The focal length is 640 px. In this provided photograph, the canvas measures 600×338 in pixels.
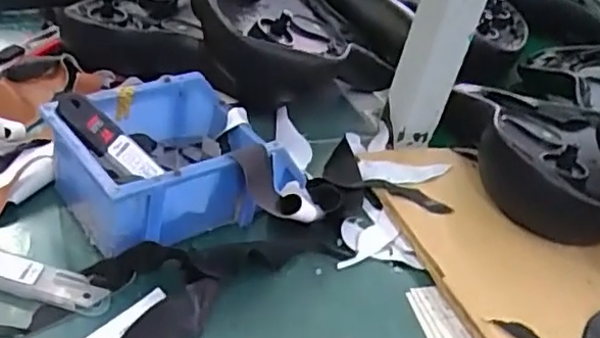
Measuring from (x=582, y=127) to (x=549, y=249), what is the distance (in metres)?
0.15

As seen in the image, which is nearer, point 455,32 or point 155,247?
point 155,247

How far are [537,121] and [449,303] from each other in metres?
0.25

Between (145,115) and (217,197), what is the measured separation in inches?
4.05

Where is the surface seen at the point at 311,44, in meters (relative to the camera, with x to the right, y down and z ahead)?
(0.011, -0.121, 0.615)

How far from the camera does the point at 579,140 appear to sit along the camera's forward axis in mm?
652

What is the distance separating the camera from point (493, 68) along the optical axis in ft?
2.82

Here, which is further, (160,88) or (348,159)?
(348,159)

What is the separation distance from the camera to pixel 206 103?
1.777ft

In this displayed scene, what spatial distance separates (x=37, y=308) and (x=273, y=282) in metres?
0.16

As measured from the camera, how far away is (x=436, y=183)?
59.3 centimetres

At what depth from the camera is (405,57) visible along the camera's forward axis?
2.031ft

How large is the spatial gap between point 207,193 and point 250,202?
0.144ft

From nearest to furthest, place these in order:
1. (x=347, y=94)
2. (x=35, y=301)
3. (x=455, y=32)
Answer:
(x=35, y=301) < (x=455, y=32) < (x=347, y=94)

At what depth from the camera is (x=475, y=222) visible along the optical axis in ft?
1.85

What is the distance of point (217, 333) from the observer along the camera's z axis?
42.3 centimetres

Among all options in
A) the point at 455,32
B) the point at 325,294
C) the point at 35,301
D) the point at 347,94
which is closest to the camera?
the point at 35,301

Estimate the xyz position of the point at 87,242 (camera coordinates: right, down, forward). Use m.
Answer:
(-0.158, 0.054, 0.464)

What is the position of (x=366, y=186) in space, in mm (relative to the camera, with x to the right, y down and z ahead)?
(57, 15, 565)

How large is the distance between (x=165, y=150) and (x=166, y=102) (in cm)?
4.2

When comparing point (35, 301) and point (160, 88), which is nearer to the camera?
point (35, 301)

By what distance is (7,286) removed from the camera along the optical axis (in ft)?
1.35

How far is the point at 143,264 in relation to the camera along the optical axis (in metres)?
0.44
